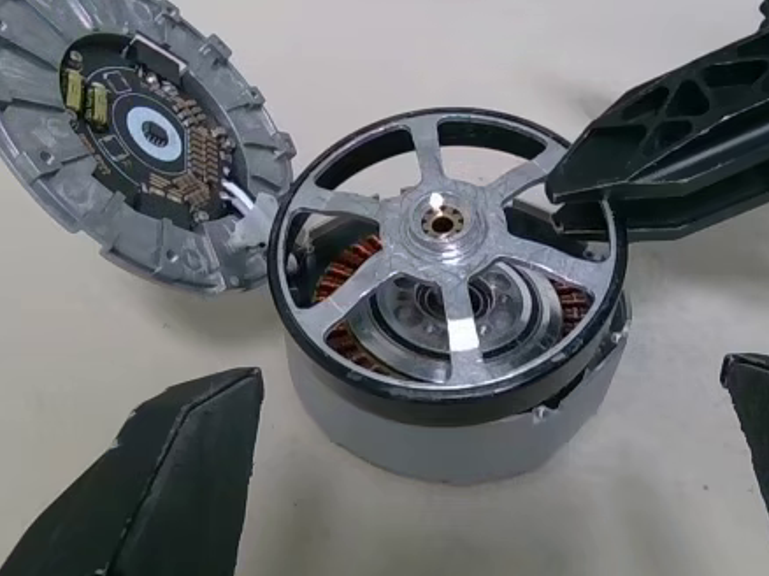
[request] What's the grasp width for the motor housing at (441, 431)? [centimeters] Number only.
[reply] 7
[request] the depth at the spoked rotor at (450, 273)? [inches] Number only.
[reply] 6
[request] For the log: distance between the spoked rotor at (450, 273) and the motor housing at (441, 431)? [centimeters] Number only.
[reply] 4
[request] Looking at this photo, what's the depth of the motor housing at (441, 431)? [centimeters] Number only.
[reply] 15
